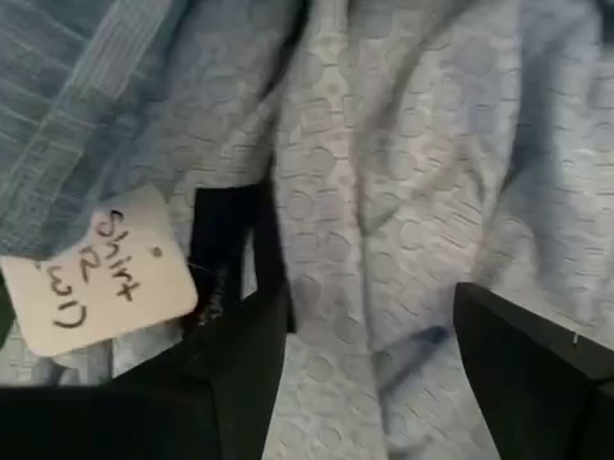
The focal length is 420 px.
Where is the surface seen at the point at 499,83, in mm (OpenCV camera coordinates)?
(50, -38, 105)

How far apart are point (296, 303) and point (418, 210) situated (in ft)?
0.126

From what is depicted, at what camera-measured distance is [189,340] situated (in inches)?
2.83

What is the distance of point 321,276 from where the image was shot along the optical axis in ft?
0.326

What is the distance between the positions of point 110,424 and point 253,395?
1.59 inches

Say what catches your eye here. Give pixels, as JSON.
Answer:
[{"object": "paper tag", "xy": [96, 276]}]

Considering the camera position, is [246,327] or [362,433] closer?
[246,327]

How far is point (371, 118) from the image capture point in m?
0.109

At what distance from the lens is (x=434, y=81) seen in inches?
4.18

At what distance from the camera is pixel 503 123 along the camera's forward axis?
10.5cm

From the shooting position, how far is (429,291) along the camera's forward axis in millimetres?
103

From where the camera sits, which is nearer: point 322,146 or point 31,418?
point 31,418

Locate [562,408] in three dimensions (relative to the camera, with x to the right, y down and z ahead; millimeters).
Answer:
(41, 28, 63)

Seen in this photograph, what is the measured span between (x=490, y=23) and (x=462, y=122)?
2.7 centimetres

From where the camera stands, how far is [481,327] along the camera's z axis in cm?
8.9

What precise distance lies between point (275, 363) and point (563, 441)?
5.4 cm

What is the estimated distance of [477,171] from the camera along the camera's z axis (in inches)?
4.15

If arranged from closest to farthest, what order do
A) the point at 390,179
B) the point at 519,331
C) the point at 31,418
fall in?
1. the point at 31,418
2. the point at 519,331
3. the point at 390,179
